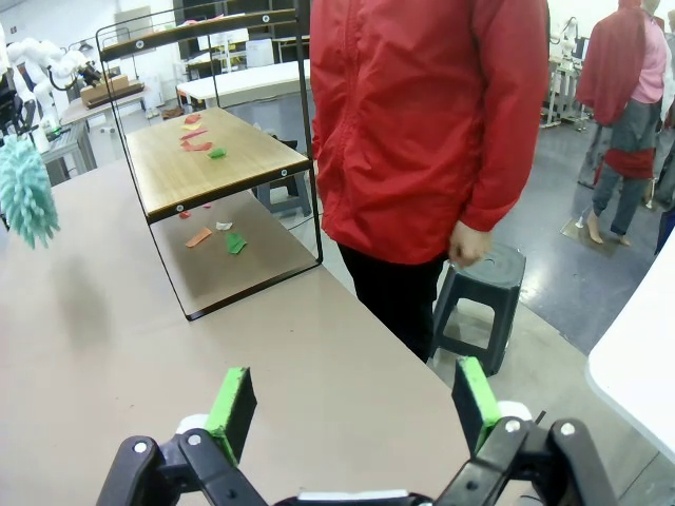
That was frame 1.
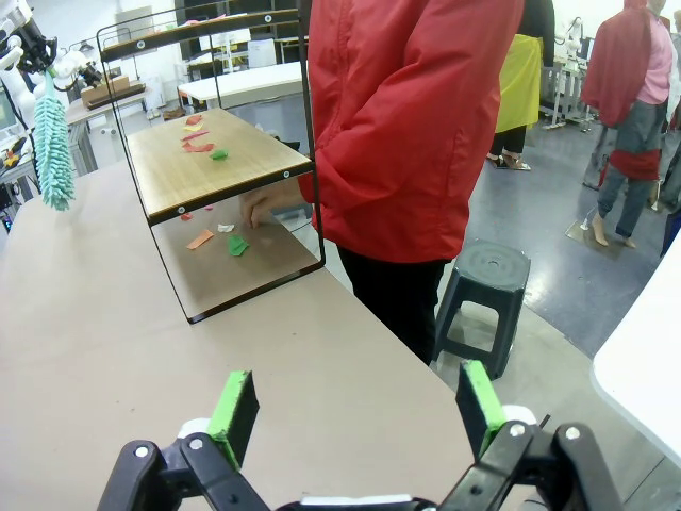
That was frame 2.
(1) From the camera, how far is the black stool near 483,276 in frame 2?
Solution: 1.19 m
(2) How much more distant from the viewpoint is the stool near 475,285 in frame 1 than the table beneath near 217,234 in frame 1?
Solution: 0.55 m
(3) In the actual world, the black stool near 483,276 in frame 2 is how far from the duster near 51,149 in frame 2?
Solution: 1.26 m
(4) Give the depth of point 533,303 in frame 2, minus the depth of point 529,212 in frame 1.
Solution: -0.63 m
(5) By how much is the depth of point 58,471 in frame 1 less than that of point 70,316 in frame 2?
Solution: 0.20 m
